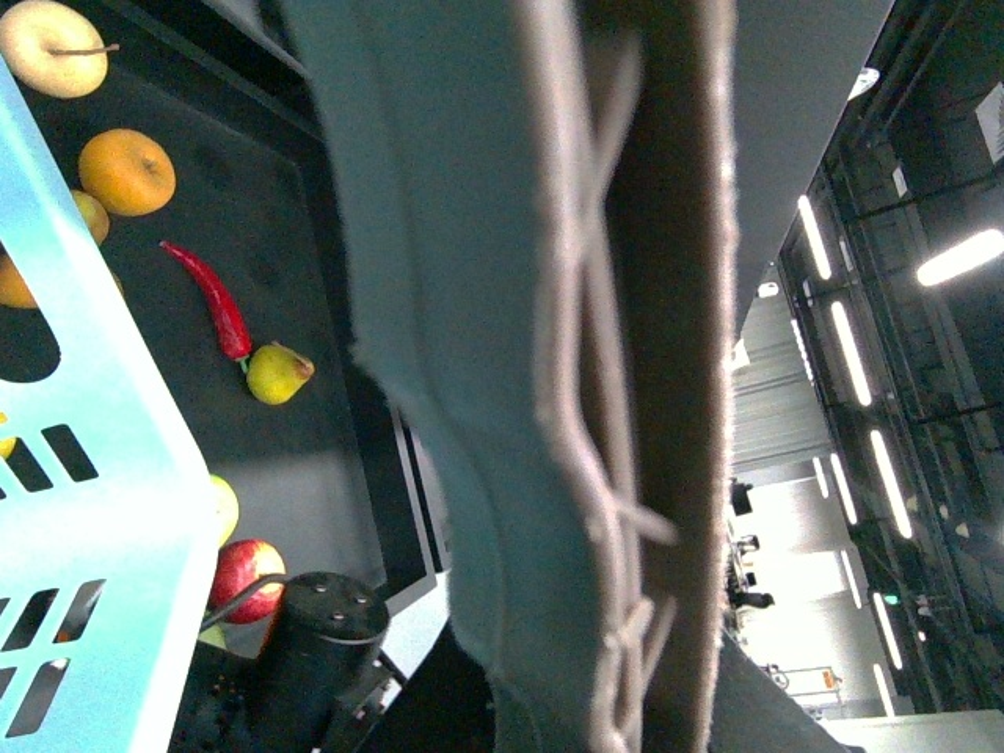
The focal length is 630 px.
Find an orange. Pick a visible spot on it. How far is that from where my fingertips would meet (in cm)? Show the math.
Where the fingertips would meet: at (555, 516), depth ~ 10.2 cm
Orange: at (127, 171), depth ~ 58.6 cm
Forward = object depth - fingertip depth = 58.6 - 10.2 = 48.4 cm
Right of the fingertips ~ -36.2 cm
Down from the fingertips ~ -22.2 cm
Distance = sqrt(forward**2 + right**2 + down**2) = sqrt(48.4**2 + (-36.2)**2 + (-22.2)**2) = 64.4 cm
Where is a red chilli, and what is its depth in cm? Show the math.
Position in the image: (231, 330)
Edge pixels: (183, 249), (247, 358)
Span in pixels = sqrt((247 - 183)**2 + (358 - 249)**2) = 126 px
True span ~ 13.8 cm
Distance from the camera = focal length * true span / span in pixels = 630 * 13.8 / 126 = 69.0 cm
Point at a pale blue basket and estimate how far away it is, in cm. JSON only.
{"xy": [134, 529], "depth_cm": 24.1}
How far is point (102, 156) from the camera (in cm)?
57.7
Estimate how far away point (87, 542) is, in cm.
24.8
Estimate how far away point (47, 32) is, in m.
0.544
